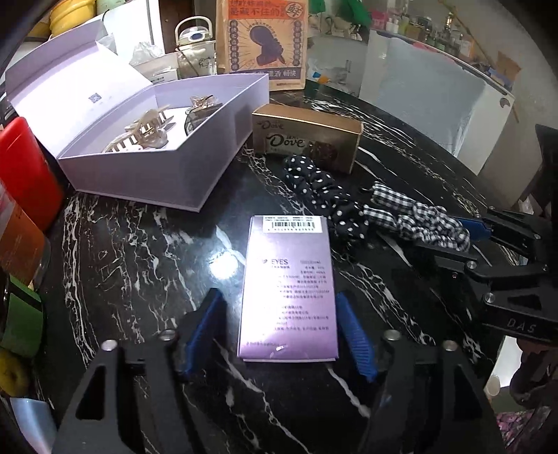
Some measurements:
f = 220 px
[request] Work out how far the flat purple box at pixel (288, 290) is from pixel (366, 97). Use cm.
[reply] Roughly 190.5 cm.
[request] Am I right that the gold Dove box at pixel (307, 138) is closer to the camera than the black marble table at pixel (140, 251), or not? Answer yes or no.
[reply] no
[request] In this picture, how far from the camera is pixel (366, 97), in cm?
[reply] Estimated at 140.9 cm.
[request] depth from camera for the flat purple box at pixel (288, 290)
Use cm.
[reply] Approximately 11.1 cm.
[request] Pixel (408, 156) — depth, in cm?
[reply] Somewhere near 22.4 cm.
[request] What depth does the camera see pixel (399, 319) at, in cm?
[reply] Approximately 11.5 cm.
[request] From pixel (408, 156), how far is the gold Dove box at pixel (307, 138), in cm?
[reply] ~15.1 cm
